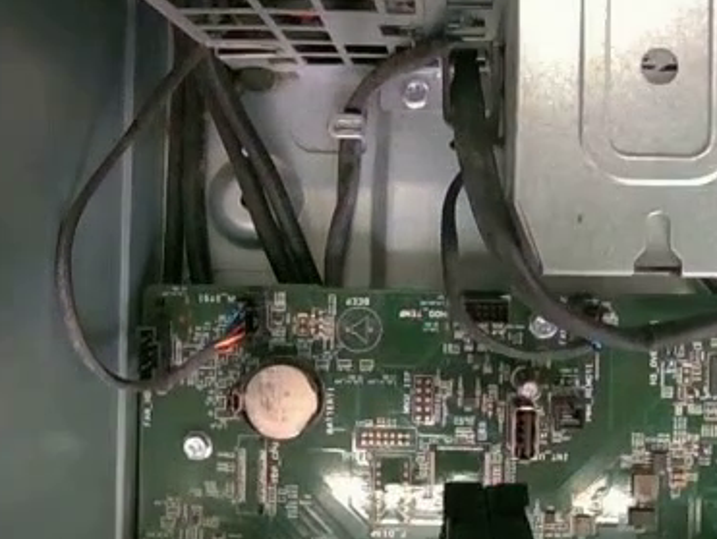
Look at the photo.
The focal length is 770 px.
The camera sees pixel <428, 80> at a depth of 0.218 metres.
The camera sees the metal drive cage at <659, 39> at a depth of 0.123 metres.
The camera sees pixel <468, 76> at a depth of 0.146 metres.
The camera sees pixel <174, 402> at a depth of 0.220 metres.
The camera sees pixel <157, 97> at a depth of 0.196 metres.
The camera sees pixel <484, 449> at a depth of 0.211 metres.
